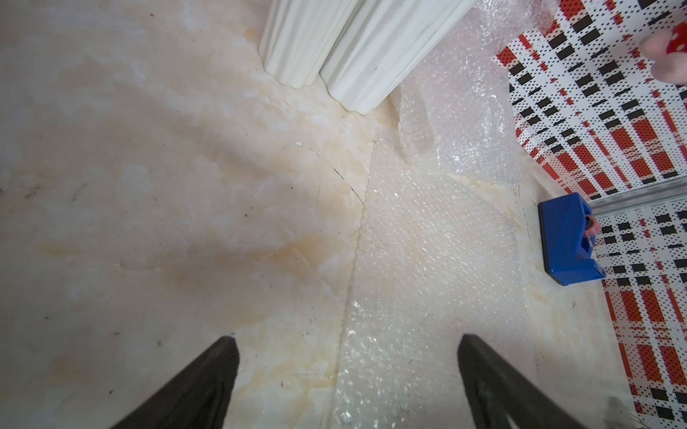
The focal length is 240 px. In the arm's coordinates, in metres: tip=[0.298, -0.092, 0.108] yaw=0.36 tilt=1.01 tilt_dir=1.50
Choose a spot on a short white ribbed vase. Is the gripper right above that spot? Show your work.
Short white ribbed vase: pixel (392, 31)
Going straight down, the gripper lands at: (273, 338)
Gap right in the image ≈ 0.043 m
Gap up in the image ≈ 0.214 m
Image right, in the arm's axes = (cos(yaw), sin(yaw)) = (cos(0.36), sin(0.36)) = (0.936, 0.352)
Image up, in the arm's axes = (-sin(yaw), cos(yaw)) = (-0.352, 0.936)
Move = gap right · image right + gap up · image up = 0.043 · (0.936, 0.352) + 0.214 · (-0.352, 0.936) = (-0.035, 0.215) m
Goal = tip + move = (0.298, -0.092) + (-0.035, 0.215) = (0.263, 0.123) m
Distance to move = √((-0.035)² + 0.215²) = 0.218 m
Lined up (within 0.02 m)? 0.218 ≥ 0.02, so no
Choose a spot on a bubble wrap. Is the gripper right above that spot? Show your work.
Bubble wrap: pixel (456, 128)
Going straight down, the gripper lands at: (273, 338)
Gap right in the image ≈ 0.172 m
Gap up in the image ≈ 0.204 m
Image right, in the arm's axes = (cos(yaw), sin(yaw)) = (cos(0.36), sin(0.36)) = (0.936, 0.352)
Image up, in the arm's axes = (-sin(yaw), cos(yaw)) = (-0.352, 0.936)
Move = gap right · image right + gap up · image up = 0.172 · (0.936, 0.352) + 0.204 · (-0.352, 0.936) = (0.089, 0.251) m
Goal = tip + move = (0.298, -0.092) + (0.089, 0.251) = (0.387, 0.159) m
Distance to move = √(0.089² + 0.251²) = 0.266 m
Lined up (within 0.02 m)? 0.266 ≥ 0.02, so no
